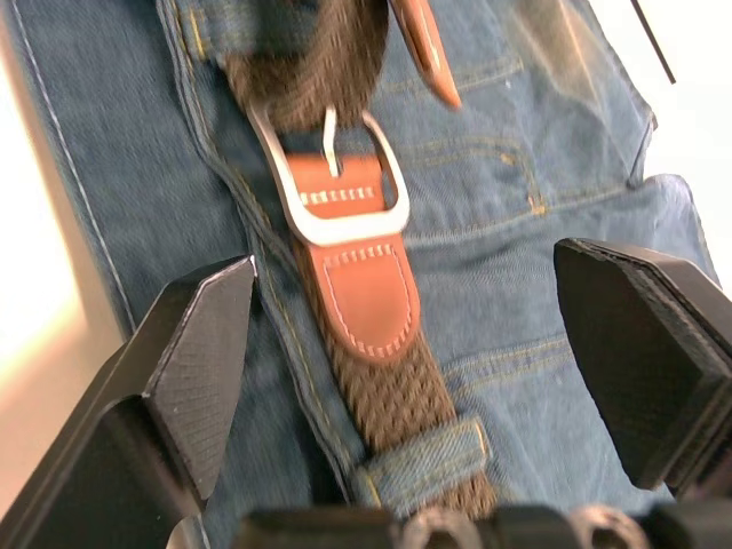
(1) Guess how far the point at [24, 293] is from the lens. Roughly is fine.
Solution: 9 cm.
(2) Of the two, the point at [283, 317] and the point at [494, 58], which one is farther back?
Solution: The point at [494, 58].
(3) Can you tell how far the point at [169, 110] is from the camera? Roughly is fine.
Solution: 12 cm.
